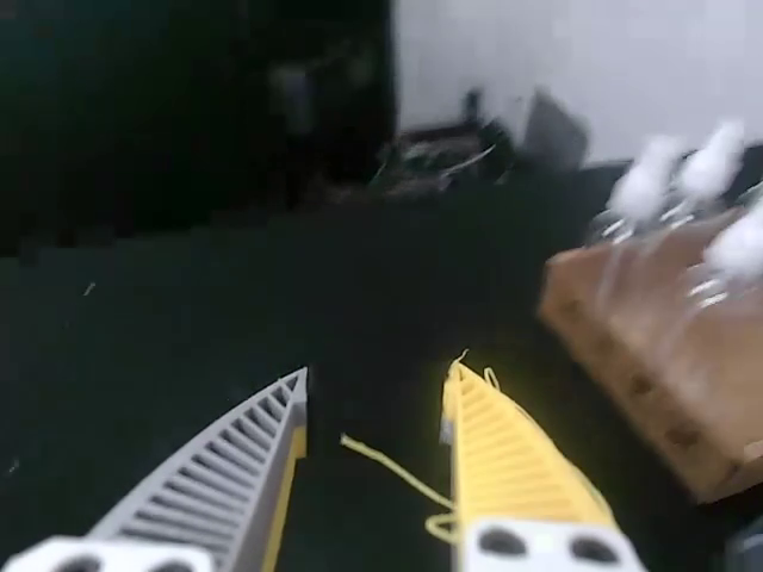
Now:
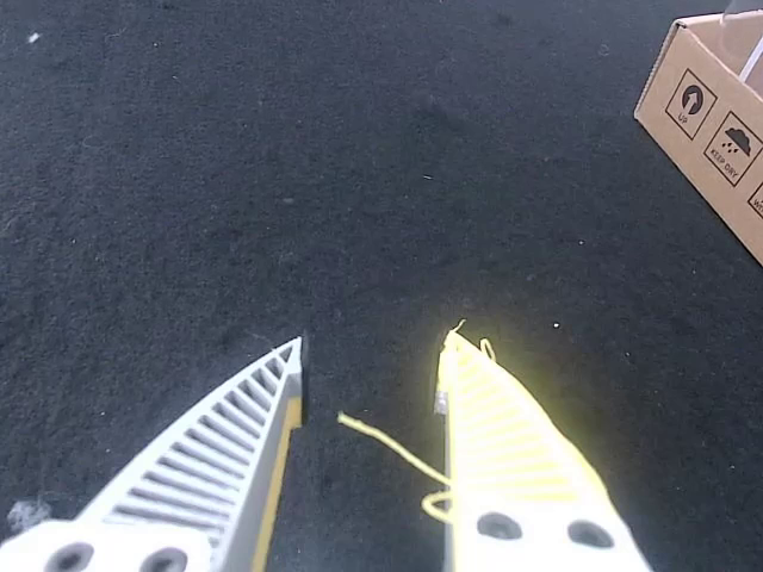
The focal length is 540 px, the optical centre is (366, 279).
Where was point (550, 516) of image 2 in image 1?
on the gripper
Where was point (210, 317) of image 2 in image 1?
hidden
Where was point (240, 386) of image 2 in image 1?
on the gripper
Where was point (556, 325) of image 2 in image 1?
hidden
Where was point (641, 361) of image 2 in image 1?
hidden
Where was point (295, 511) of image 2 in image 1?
out of view
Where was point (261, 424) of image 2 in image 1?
on the gripper
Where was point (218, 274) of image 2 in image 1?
hidden
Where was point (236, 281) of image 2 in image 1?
hidden
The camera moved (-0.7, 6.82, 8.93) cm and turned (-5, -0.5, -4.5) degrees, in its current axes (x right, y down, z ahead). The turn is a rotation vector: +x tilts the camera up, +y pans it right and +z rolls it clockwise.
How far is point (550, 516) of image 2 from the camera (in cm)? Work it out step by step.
Same point in image 1: it moves with the camera, so can't triangulate
Estimated depth ≈ 8.2 cm
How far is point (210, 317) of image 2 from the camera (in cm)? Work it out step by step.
Same point in image 1: hidden, so can't triangulate
Estimated depth ≈ 21.9 cm
